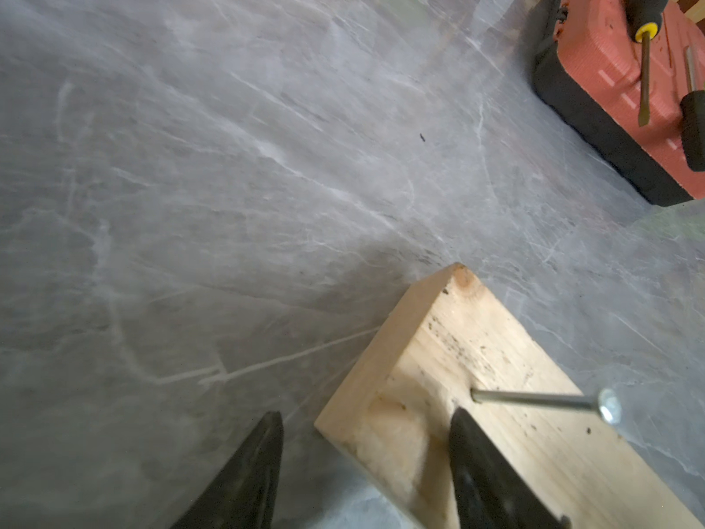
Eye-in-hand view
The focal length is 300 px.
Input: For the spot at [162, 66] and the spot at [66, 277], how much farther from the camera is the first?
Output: Around 0.036 m
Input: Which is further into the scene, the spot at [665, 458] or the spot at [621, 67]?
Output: The spot at [621, 67]
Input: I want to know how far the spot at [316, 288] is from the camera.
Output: Around 0.138 m
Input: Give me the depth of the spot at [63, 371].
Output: Around 0.099 m
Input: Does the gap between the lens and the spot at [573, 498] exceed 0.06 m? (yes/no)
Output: Yes
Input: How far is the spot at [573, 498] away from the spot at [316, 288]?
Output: Around 0.124 m
